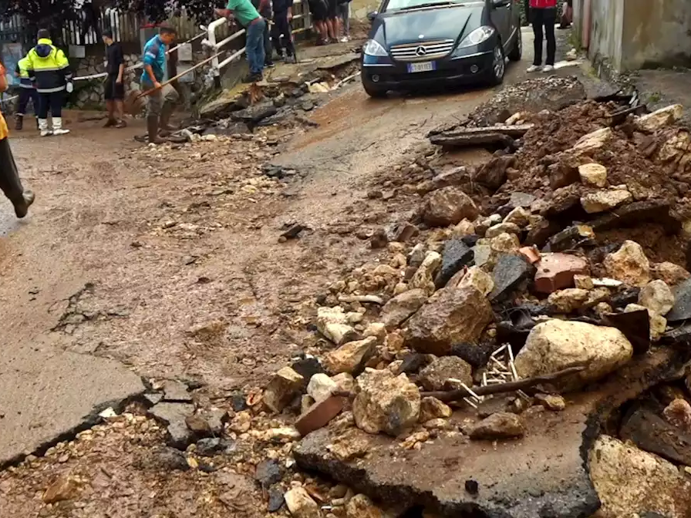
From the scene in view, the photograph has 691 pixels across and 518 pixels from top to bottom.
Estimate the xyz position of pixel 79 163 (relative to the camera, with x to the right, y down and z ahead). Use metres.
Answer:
(-3.34, -1.20, 11.08)

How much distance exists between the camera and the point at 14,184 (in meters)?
7.40

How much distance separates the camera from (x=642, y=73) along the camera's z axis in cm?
1052

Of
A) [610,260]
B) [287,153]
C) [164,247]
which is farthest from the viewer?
[287,153]

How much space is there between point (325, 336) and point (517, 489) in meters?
1.90

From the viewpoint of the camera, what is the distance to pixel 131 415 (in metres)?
4.13

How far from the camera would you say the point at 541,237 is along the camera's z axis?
544 centimetres

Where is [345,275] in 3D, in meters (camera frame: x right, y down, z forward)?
(0.00, 0.11, 5.91)

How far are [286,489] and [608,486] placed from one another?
1.24m

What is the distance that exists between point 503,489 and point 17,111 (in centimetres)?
1477

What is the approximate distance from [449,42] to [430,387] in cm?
850

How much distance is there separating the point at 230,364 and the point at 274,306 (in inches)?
33.9

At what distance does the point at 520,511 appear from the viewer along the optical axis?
3066 millimetres

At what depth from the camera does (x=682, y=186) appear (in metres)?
6.02

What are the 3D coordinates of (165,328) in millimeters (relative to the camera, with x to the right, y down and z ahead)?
(-1053, 408, 5167)

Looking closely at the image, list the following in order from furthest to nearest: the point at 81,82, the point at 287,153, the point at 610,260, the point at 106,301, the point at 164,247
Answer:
the point at 81,82 → the point at 287,153 → the point at 164,247 → the point at 106,301 → the point at 610,260

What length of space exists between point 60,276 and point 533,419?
3.78 meters

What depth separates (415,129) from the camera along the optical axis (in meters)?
10.3

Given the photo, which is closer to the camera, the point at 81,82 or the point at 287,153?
the point at 287,153

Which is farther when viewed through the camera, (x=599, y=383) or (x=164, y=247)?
(x=164, y=247)

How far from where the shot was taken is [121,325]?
5.23 metres

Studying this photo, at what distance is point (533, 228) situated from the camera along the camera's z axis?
549 centimetres

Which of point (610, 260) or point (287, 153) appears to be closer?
point (610, 260)
